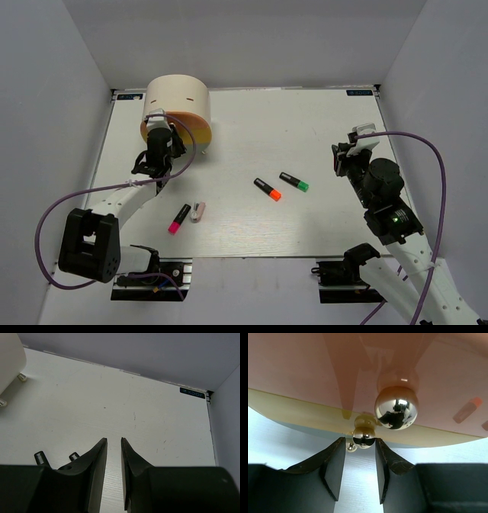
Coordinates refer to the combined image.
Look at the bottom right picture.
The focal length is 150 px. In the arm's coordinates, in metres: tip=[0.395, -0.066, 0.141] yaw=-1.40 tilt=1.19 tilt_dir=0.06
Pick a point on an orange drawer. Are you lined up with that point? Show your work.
Orange drawer: pixel (304, 366)
Where the gripper would land if lowered vertically: (359, 441)
Offset right in the picture ≈ -0.048 m
Offset up in the picture ≈ 0.022 m
Picture right, in the arm's axes = (cos(yaw), sin(yaw)) = (cos(-1.40), sin(-1.40)) = (0.170, -0.985)
Picture up, in the arm's axes = (-sin(yaw), cos(yaw)) = (0.985, 0.170)
Move = offset right × picture right + offset up × picture up = -0.048 × (0.170, -0.985) + 0.022 × (0.985, 0.170) = (0.014, 0.051) m
Target = tip + move = (0.395, -0.066) + (0.014, 0.051) = (0.409, -0.015) m
Length of the move = √(0.014² + 0.051²) = 0.053 m
Lined up (within 0.02 m)? 0.053 ≥ 0.02, so no
